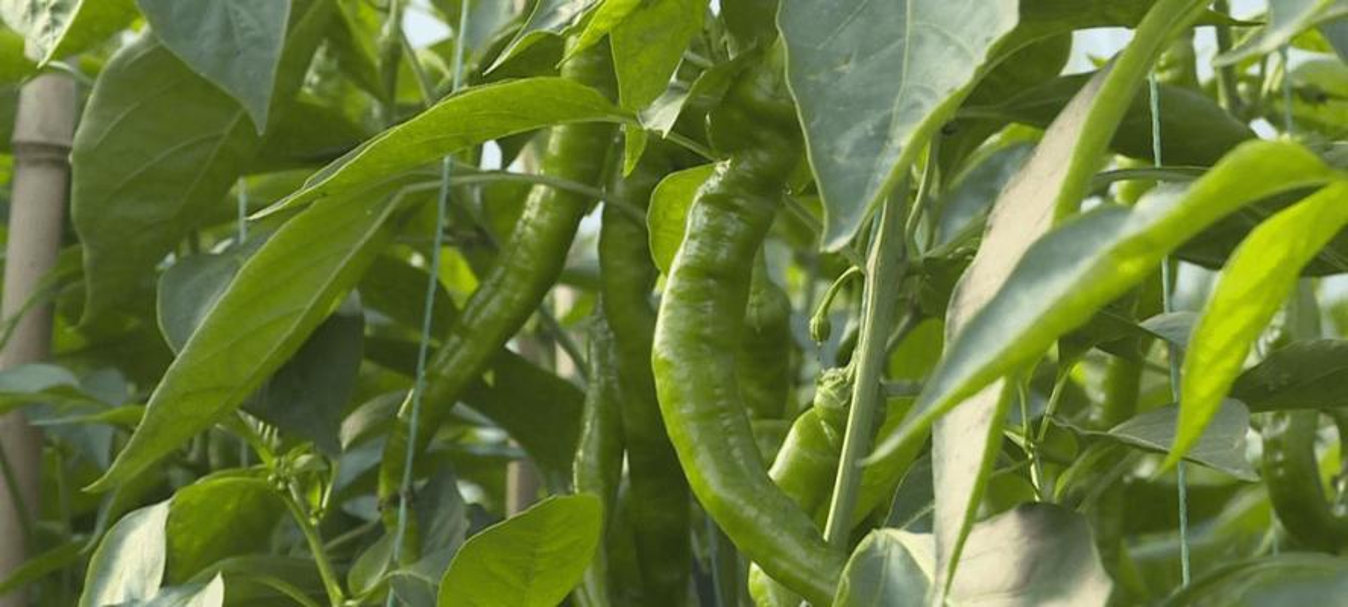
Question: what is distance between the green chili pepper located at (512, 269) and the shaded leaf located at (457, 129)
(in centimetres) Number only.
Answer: 22.1

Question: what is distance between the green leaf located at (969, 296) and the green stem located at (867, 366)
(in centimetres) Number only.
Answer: 15.9

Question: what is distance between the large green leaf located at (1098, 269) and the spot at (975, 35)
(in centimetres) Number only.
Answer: 10.8

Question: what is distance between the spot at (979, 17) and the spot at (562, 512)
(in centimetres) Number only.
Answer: 24.1

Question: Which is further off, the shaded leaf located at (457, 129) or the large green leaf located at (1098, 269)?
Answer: shaded leaf

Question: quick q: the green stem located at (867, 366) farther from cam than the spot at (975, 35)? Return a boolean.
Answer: true

